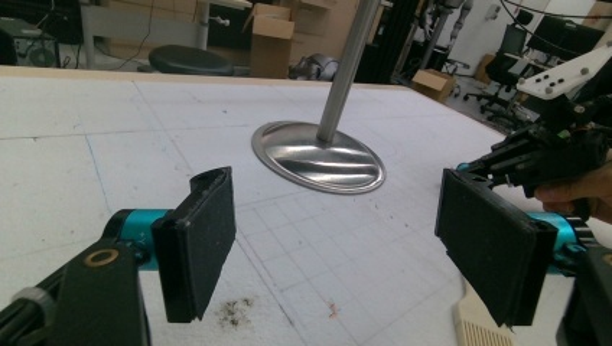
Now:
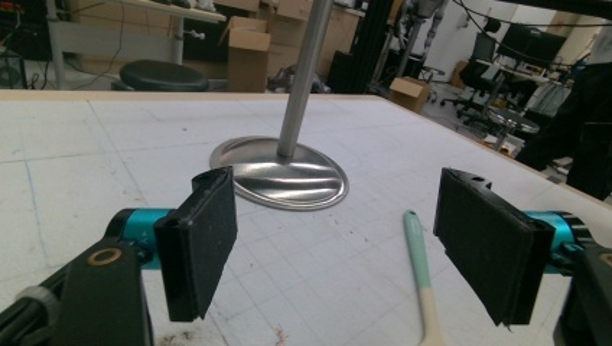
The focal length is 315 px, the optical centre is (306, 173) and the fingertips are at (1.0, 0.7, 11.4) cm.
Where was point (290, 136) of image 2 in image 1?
[331, 121]
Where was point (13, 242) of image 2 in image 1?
[85, 208]
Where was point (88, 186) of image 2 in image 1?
[143, 161]
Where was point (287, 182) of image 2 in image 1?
[328, 166]
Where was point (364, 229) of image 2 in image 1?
[404, 215]
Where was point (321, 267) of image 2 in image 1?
[365, 248]
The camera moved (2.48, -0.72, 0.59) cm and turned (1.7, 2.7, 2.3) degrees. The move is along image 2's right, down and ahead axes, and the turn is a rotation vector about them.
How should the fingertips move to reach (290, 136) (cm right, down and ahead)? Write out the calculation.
Match in image 1: (331, 121)
Lens distortion: small
With the camera's turn undone = (331, 121) rotated by (-1.7, -2.7, -2.3) degrees = (314, 130)
Shift in x = 314 - 290 = 24 px
Pixels from centre = 314 - 306 = 8 px
Depth = (focal length · move right - pixels from centre · move ahead) / shift = (315 · 2.48 - 8 · 0.59) / 24 = (781.2 - 4.72) / 24 = 776.48 / 24 = 32.4 cm
Right of the camera = (x - centre x) · depth / focal length = (290 - 306) · 32.4 / 315 = -1.6 cm
Down from the camera = (y - centre y) · depth / focal length = (136 - 173) · 32.4 / 315 = -3.8 cm
From the fingertips = (right, down, depth) - fingertips = (-1.6, -3.8, 32.4) - (1.0, 0.7, 11.4) = (-2.6, -4.5, 21.0) cm
If I closed now, would that point be between the fingertips? no
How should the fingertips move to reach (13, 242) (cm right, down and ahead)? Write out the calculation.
Match in image 1: (85, 208)
Lens distortion: small
With the camera's turn undone = (85, 208) rotated by (-1.7, -2.7, -2.3) degrees = (63, 228)
Shift in x = 63 - 13 = 50 px
Pixels from centre = 63 - 306 = -243 px
Depth = (focal length · move right - pixels from centre · move ahead) / shift = (315 · 2.48 - (-243) · 0.59) / 50 = (781.2 - (-143.37)) / 50 = 924.57 / 50 = 18.5 cm
Right of the camera ≈ -17.4 cm
Down from the camera ≈ 4.2 cm
From the fingertips = (right, down, depth) - fingertips = (-17.4, 4.2, 18.5) - (1.0, 0.7, 11.4) = (-18.4, 3.5, 7.1) cm
If I closed now, would that point be between the fingertips? no
